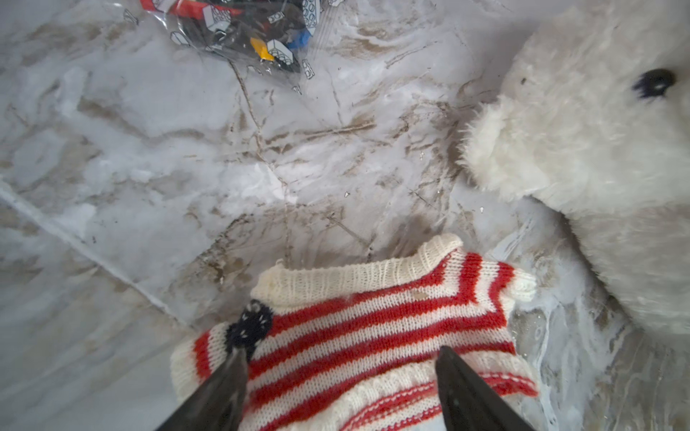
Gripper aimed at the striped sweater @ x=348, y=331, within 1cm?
no

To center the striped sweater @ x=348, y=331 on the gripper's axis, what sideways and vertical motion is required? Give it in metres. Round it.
right by 0.01m, down by 0.02m

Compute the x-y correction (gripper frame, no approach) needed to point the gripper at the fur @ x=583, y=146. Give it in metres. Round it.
right by 0.14m, up by 0.06m

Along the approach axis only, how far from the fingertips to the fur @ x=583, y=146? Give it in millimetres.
77mm

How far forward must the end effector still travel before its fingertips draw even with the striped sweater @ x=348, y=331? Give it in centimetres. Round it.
3cm

